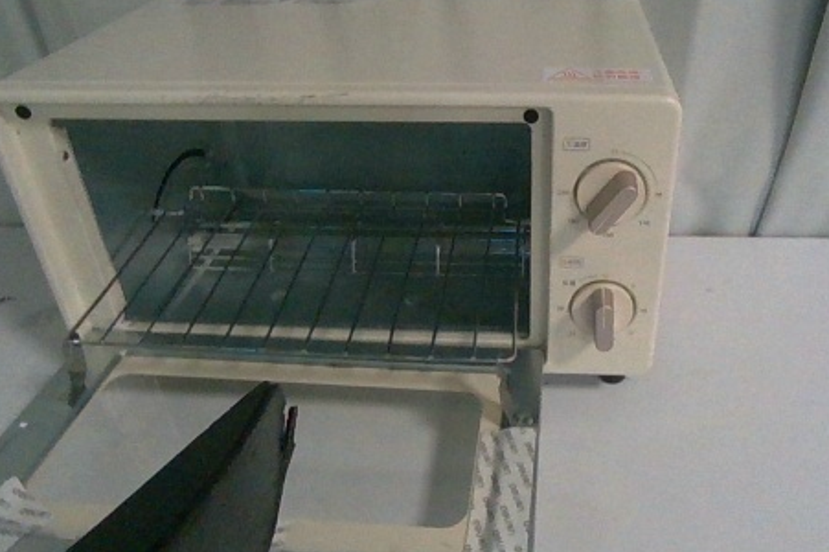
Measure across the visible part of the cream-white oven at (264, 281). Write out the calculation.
True size ≈ 35.7 cm
Edges: (39, 258), (656, 322)
Apparent size = sqrt((656 - 39)^2 + (322 - 258)^2) = 620 px
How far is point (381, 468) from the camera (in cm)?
41.9
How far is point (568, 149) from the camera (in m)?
0.36
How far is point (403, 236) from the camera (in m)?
0.55
